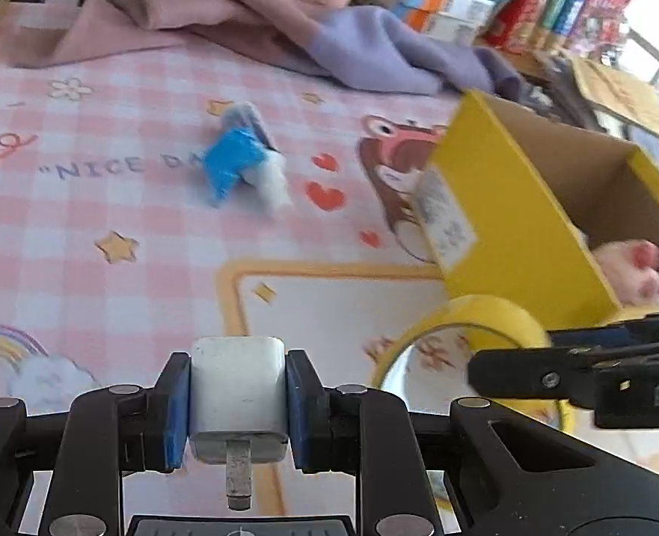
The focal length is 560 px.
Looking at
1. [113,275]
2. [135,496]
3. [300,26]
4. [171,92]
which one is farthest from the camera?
[300,26]

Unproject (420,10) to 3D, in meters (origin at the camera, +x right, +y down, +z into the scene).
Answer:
(0.129, -0.335, 0.676)

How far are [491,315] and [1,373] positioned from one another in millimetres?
236

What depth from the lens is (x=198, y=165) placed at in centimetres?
41.8

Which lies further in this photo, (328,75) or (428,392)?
(328,75)

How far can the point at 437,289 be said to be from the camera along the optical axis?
16.66 inches

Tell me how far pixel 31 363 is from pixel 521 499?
0.265 meters

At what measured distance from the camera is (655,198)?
0.489 metres

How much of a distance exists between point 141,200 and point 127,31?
0.720 ft

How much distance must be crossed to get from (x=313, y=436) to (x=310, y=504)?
0.198 m

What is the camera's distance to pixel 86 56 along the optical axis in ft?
1.502

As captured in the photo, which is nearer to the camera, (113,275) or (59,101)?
(113,275)

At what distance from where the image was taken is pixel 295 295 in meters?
0.366

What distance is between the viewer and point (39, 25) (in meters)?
0.478

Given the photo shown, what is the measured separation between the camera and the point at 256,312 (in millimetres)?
343

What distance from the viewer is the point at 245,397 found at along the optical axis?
0.119 meters

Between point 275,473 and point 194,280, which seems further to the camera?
point 194,280

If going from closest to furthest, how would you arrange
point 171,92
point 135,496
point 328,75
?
point 135,496 < point 171,92 < point 328,75

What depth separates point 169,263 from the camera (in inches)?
13.51

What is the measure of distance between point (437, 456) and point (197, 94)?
0.457 metres

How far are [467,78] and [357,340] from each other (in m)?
0.457

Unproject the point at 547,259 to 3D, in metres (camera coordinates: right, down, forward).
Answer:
(0.138, -0.004, 0.334)

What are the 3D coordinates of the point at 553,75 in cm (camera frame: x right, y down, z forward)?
(34.9, -28.1, 76.7)
